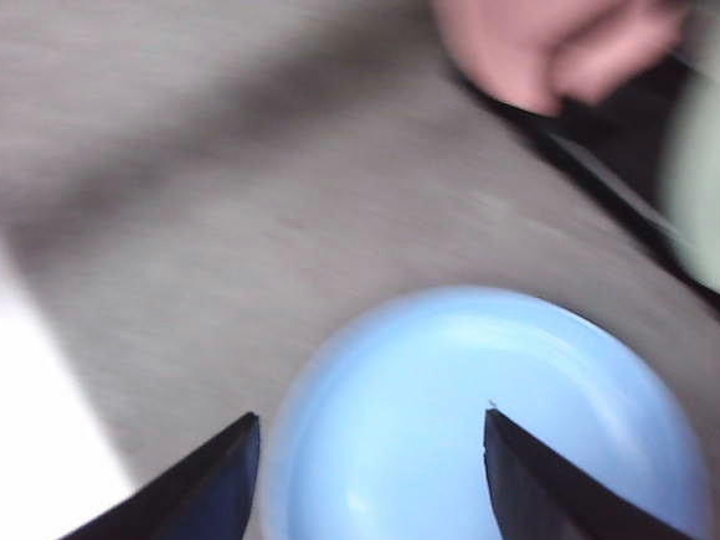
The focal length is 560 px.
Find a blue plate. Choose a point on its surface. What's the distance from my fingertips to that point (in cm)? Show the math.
Where the fingertips would meet: at (373, 430), depth ≈ 12.3 cm
Blue plate: at (376, 508), depth ≈ 28.6 cm
Ahead = object depth - fingertip depth = 28.6 - 12.3 = 16.3 cm
Right of the fingertips ≈ 0.3 cm
Down from the fingertips ≈ 7.9 cm
Straight-line distance = √(ahead² + right² + down²) = √(16.3² + 0.3² + 7.9²) = 18.1 cm
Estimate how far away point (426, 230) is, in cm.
34.6
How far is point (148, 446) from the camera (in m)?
0.309
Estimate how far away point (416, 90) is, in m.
0.387
